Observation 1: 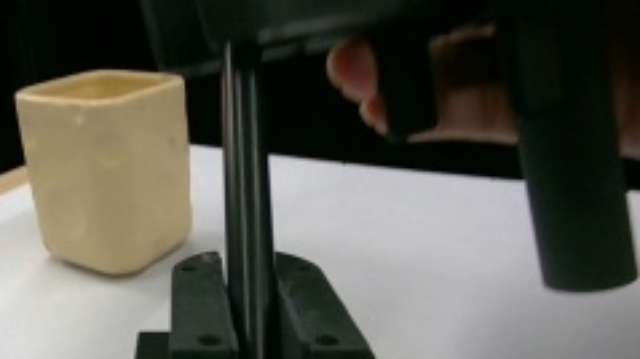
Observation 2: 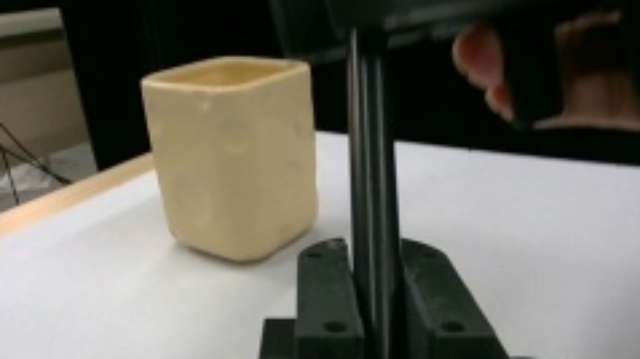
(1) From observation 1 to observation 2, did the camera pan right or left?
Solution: left
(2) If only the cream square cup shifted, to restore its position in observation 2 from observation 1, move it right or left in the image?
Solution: right
